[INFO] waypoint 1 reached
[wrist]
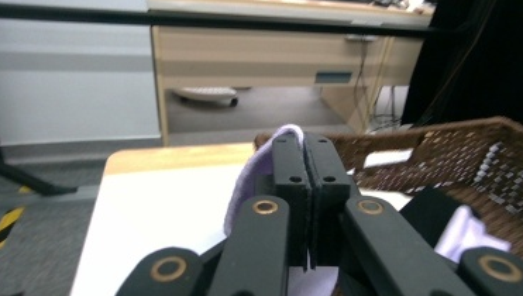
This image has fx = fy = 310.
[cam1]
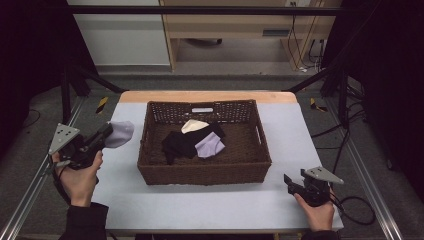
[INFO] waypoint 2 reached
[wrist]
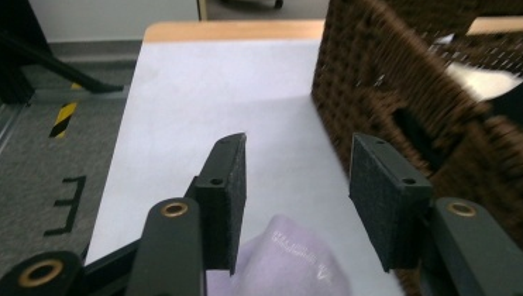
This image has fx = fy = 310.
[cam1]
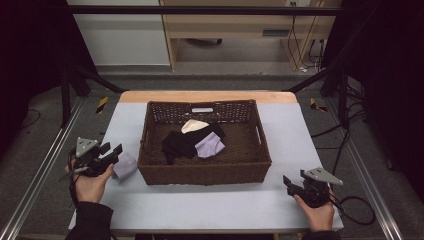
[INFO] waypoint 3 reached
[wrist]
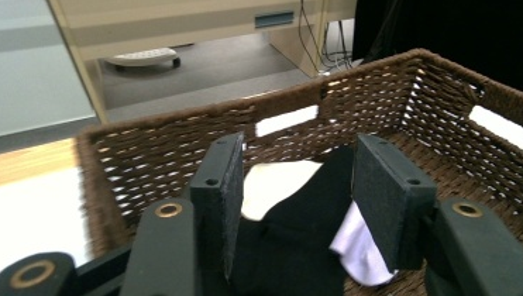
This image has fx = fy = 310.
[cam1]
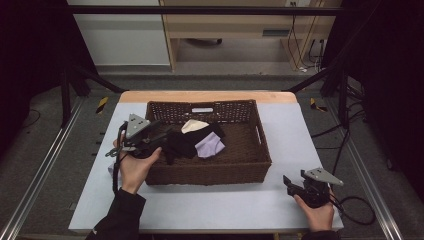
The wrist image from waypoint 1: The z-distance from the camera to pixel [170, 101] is seven feet.
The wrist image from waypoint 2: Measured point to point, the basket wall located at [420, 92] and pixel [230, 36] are one foot apart.
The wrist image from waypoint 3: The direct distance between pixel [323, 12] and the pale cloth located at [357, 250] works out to five feet.
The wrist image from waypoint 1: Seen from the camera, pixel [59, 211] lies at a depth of four feet.
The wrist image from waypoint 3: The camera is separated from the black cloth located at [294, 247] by one foot.
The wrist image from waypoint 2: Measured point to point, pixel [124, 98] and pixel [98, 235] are four feet apart.
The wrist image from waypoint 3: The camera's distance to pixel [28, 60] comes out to four feet.
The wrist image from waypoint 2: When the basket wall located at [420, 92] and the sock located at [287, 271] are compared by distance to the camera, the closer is the basket wall.
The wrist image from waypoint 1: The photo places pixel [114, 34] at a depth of four feet.
